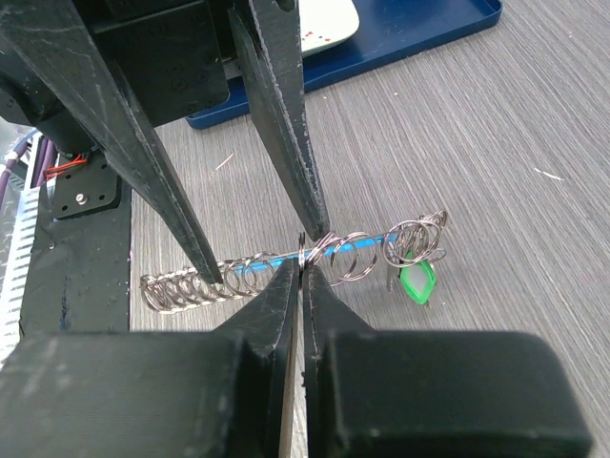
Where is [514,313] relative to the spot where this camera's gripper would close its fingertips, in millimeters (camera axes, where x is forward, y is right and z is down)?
(115, 151, 43)

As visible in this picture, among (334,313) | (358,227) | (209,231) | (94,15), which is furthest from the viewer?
(209,231)

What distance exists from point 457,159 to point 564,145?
3.55 inches

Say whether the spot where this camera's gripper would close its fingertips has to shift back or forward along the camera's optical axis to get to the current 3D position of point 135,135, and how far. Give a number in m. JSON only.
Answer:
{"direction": "back", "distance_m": 0.038}

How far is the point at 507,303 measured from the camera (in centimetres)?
26.8

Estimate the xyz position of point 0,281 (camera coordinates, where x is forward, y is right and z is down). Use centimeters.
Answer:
(35.5, -29.4, 5.1)

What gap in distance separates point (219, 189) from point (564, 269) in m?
0.295

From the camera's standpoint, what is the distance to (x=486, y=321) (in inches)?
10.43

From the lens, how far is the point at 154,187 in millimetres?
116

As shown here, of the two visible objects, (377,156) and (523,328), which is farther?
(377,156)

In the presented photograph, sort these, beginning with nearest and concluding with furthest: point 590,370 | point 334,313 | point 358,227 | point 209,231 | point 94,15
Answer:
point 334,313
point 94,15
point 590,370
point 358,227
point 209,231

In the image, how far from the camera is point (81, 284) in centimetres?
33.5

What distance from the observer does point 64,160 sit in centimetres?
40.0

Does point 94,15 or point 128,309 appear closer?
point 94,15

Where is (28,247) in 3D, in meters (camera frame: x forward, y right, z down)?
(0.367, -0.277, 0.019)

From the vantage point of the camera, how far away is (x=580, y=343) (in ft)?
0.816

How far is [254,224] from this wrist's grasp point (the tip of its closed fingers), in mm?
191

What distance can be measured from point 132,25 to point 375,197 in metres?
0.239

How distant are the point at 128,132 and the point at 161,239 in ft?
0.824

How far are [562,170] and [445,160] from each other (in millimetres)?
94

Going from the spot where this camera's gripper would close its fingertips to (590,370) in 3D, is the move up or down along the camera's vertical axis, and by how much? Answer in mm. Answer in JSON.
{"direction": "down", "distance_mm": 74}

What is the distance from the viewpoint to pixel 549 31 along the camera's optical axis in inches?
14.97

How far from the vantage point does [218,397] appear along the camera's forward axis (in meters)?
0.038

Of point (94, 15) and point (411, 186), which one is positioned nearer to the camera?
point (94, 15)

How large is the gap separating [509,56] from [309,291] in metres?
0.385

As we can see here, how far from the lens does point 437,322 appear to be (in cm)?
27.1

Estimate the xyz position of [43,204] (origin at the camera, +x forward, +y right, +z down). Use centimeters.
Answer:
(38.7, -27.6, -2.5)
